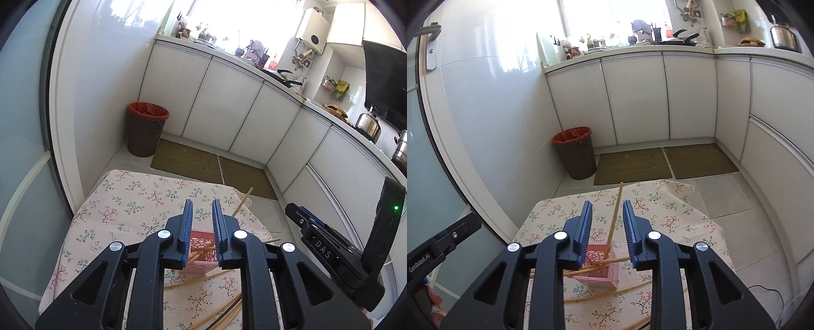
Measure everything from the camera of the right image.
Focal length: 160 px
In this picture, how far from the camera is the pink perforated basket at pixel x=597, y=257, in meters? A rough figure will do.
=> 0.27
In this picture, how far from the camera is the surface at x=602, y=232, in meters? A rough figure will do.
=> 0.40
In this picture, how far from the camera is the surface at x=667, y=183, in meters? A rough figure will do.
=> 0.51
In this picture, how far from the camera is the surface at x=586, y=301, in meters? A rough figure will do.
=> 0.24
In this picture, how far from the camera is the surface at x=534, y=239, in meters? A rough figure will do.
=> 0.41
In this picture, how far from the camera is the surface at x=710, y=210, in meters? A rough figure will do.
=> 0.64
